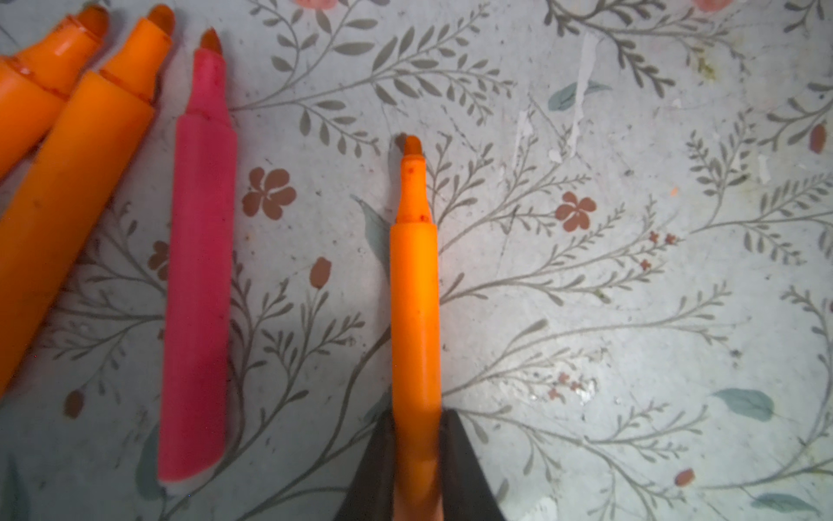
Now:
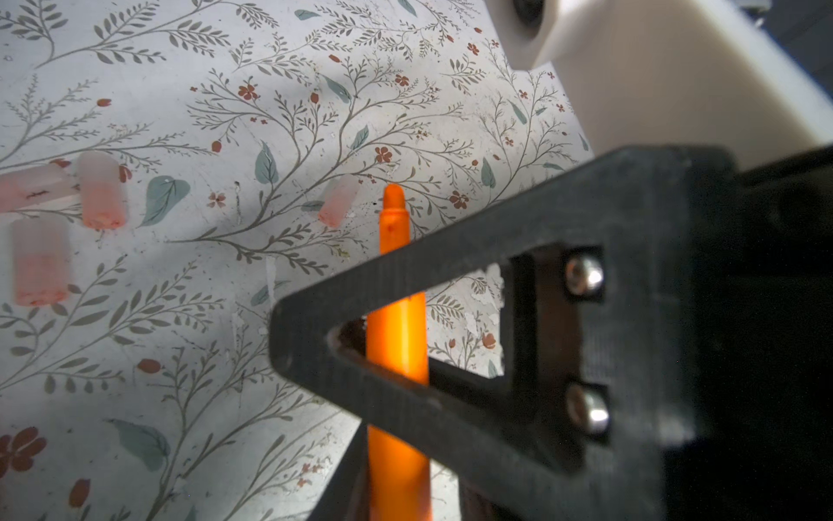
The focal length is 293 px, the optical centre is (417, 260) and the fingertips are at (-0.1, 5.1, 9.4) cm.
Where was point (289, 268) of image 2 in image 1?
[614, 65]
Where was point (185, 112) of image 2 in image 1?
out of view
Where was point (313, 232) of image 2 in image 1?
[668, 12]
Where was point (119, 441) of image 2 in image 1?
[364, 231]
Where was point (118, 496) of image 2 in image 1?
[355, 298]
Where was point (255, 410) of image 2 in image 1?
[519, 268]
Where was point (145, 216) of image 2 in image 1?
out of view
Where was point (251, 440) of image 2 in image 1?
[506, 306]
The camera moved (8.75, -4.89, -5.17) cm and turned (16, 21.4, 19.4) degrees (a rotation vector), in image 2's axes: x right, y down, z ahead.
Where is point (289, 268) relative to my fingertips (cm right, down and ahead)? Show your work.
In image 1: (614, 65)
Lens distortion: small
Corrected for the turn = (614, 65) rotated by (-16, -21.4, -19.4) degrees = (425, 156)
Disparity in x = 425 - 289 = 136 px
Pixels from centre = 425 - 417 = 8 px
Depth = (focal length * move right - pixels from centre * move ahead) / disparity = (293 * 8.75 - 8 * (-5.17)) / 136 = (2563.75 - (-41.36)) / 136 = 2605.11 / 136 = 19.2 cm
Right of the camera = (x - centre x) * depth / focal length = (289 - 417) * 19.2 / 293 = -8.4 cm
Down from the camera = (y - centre y) * depth / focal length = (268 - 260) * 19.2 / 293 = 0.5 cm
Offset = (right, down, depth) - fingertips = (-8.4, 0.5, 19.2) - (-0.1, 5.1, 9.4) = (-8.3, -4.6, 9.8) cm
Is that point where the fingertips would close? no
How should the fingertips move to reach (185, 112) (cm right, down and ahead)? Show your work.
In image 1: out of view, so can't triangulate
Depth: about 19.3 cm
Right of the camera: about -15.3 cm
Down from the camera: about -9.1 cm
Offset = (right, down, depth) - fingertips = (-15.3, -9.1, 19.3) - (-0.1, 5.1, 9.4) = (-15.2, -14.2, 9.9) cm
Is that point where the fingertips would close? no
